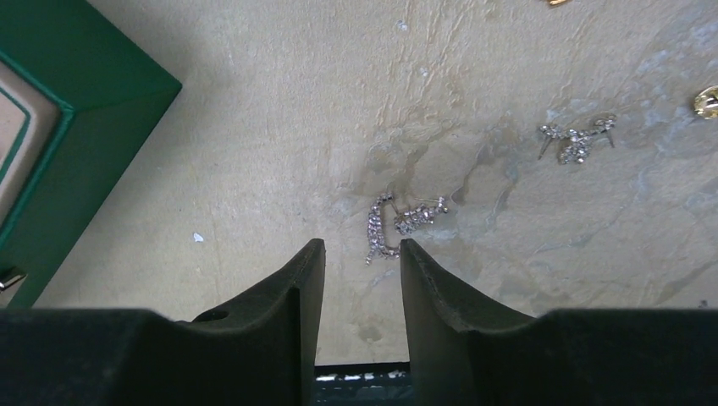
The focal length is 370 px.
[INFO] farther from viewpoint the sparkly silver earring at (374, 224) vs the spot at (441, 389): the sparkly silver earring at (374, 224)
[INFO] camera-to-spot at (175, 69) distance: 15.7 centimetres
[INFO] distance from camera to the spot at (333, 215): 18.0 centimetres
[INFO] the spot at (688, 77) depth: 13.8 centimetres
[INFO] camera range to the spot at (107, 205): 19.1 centimetres
